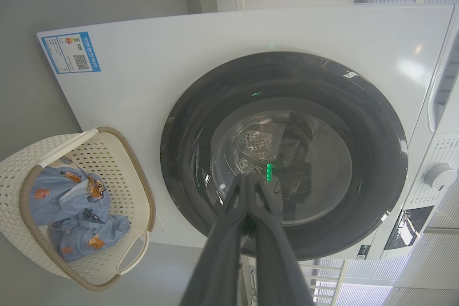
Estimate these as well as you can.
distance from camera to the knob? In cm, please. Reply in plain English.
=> Roughly 39.4 cm from the viewpoint.
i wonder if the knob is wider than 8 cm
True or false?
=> False.
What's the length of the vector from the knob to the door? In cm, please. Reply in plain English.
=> Best guess: 46.9 cm.
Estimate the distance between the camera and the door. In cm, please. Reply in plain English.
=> It's 42.1 cm away.
